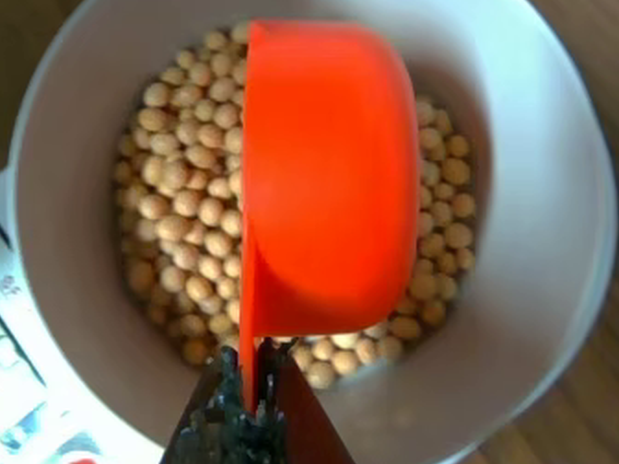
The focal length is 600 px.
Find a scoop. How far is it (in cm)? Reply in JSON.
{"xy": [332, 148], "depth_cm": 9.2}
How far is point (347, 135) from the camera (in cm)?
9.3
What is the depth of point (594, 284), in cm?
11.1
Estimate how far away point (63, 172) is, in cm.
13.6
